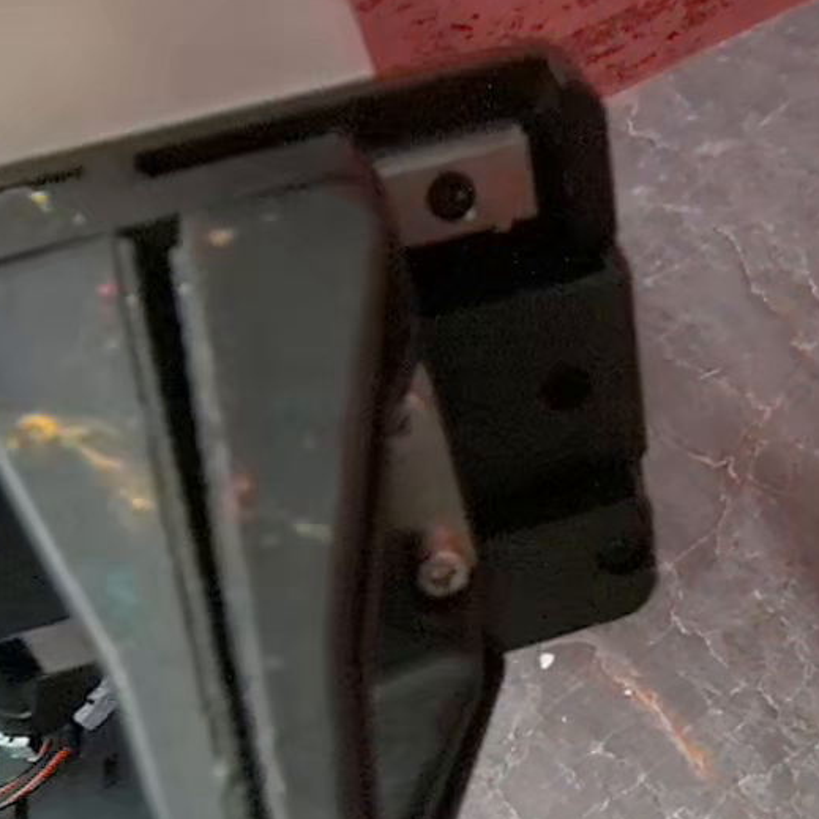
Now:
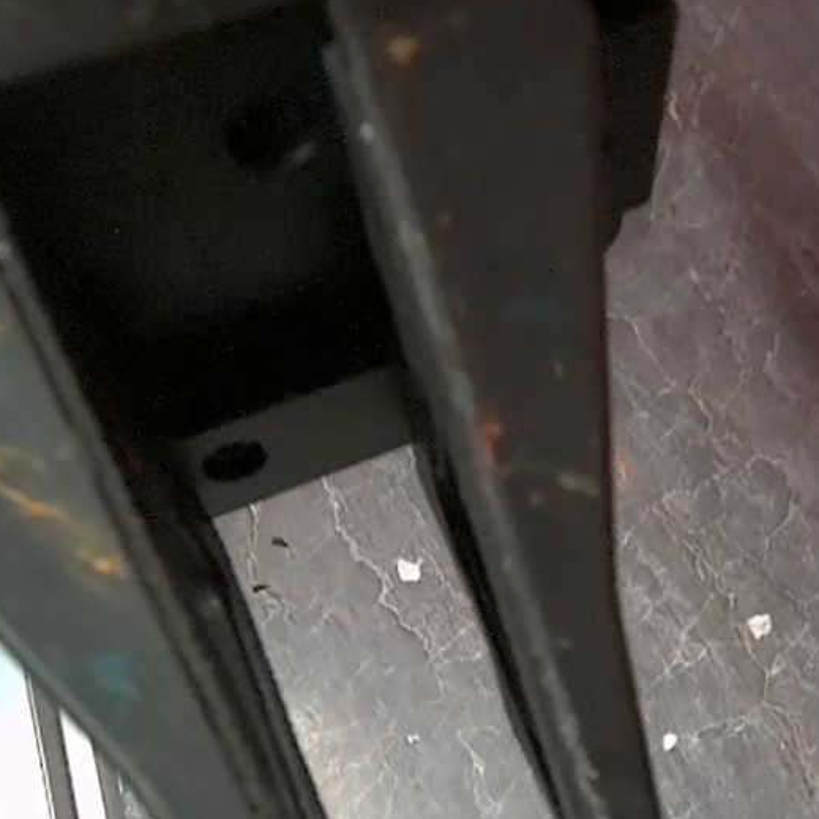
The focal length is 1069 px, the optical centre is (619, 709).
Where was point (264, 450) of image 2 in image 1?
moved
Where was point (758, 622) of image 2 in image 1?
out of view
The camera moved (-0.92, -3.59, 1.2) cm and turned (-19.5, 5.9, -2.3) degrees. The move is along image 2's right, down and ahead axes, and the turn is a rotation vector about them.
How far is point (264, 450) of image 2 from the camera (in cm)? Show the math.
Same point in image 1: it moved, so can't triangulate
Estimated depth ≈ 12.9 cm
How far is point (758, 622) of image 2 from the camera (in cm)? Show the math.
Same point in image 1: out of view, so can't triangulate
Estimated depth ≈ 32.8 cm
